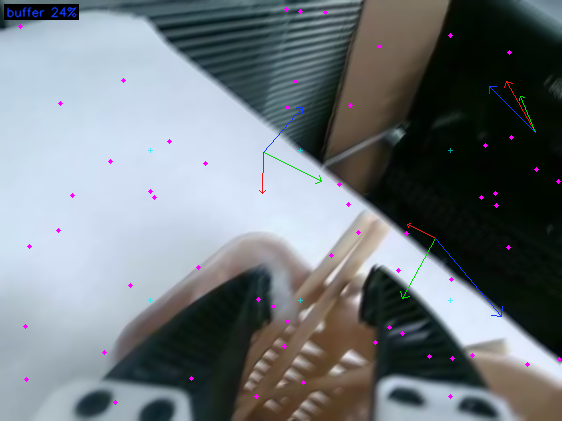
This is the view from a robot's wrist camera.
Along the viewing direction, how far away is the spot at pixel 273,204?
386mm
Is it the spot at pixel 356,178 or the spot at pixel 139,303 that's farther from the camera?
the spot at pixel 356,178
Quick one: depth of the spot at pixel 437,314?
351mm
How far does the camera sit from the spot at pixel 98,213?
330mm
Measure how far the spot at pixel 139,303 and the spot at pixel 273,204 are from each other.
154mm
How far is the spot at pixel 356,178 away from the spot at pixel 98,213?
1056mm
